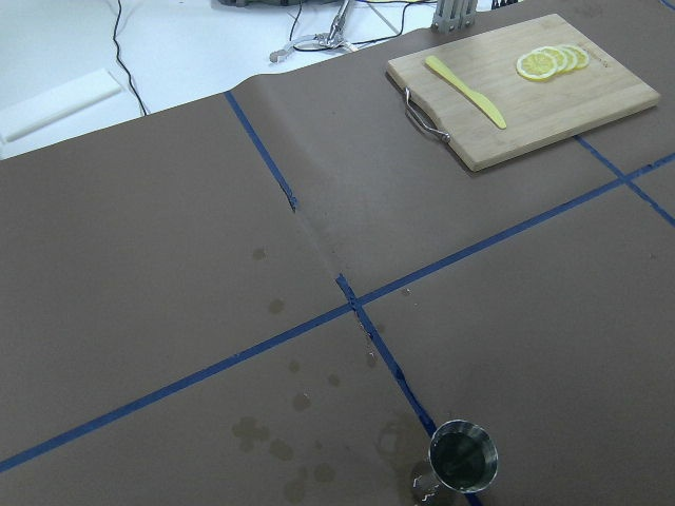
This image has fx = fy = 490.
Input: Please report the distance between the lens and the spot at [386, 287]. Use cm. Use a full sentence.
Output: Relative to the camera, the spot at [386, 287] sits at a depth of 54.4 centimetres.
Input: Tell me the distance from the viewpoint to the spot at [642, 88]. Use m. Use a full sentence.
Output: The spot at [642, 88] is at a depth of 0.717 metres.
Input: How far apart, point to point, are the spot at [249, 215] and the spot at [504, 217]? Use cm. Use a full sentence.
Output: The actual distance between the spot at [249, 215] and the spot at [504, 217] is close to 31.2 centimetres.
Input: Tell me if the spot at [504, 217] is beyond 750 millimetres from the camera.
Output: No
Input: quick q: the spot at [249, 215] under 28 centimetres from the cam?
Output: No
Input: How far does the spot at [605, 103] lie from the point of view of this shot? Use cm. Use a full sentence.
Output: Looking through the camera, the spot at [605, 103] is about 69.6 centimetres away.
